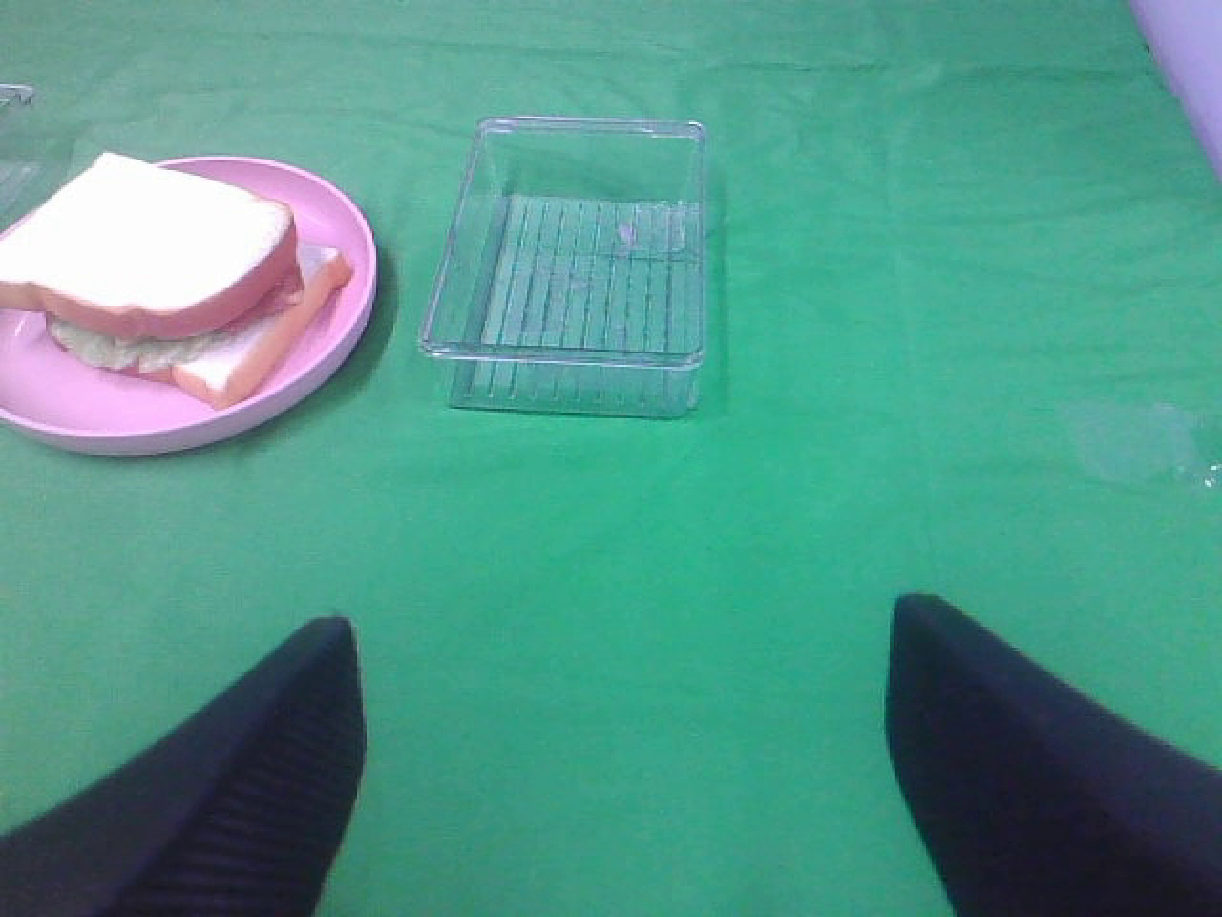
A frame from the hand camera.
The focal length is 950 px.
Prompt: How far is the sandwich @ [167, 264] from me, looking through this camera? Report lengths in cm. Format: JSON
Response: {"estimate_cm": 46.2}

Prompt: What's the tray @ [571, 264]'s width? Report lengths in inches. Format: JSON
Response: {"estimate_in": 5.8}

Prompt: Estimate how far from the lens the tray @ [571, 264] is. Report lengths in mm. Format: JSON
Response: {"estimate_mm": 538}

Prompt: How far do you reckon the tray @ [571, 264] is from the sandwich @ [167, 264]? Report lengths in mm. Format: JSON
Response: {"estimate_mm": 206}

